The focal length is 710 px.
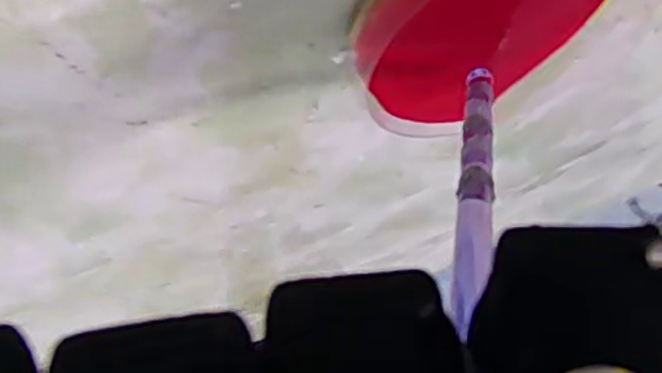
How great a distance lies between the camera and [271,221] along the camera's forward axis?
0.28 m

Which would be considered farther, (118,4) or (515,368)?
(118,4)

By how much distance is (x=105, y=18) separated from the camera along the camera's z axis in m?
0.15

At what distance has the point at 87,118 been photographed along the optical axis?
7.01 inches

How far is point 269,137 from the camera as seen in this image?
0.714 ft

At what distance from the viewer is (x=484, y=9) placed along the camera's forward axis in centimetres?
17.6

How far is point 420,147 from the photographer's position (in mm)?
263

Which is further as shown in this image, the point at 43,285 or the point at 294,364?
the point at 43,285

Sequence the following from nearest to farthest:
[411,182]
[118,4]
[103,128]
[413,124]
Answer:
[118,4] < [103,128] < [413,124] < [411,182]

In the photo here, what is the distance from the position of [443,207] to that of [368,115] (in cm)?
11.7

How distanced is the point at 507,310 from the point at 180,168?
14.5 cm

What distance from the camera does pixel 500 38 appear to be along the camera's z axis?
19.6 centimetres

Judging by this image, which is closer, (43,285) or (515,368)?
(515,368)

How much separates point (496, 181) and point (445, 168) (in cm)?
4.5

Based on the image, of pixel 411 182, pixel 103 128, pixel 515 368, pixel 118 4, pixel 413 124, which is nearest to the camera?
pixel 515 368

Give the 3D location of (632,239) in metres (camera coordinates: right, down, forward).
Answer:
(0.041, 0.007, 0.094)

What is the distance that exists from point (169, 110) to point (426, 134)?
0.10 m

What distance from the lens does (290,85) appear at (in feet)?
0.65

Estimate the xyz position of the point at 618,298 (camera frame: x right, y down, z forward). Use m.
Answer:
(0.035, 0.014, 0.084)

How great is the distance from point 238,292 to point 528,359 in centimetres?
26.4

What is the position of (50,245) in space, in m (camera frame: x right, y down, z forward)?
(-0.089, 0.020, 0.229)

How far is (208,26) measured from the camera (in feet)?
0.54
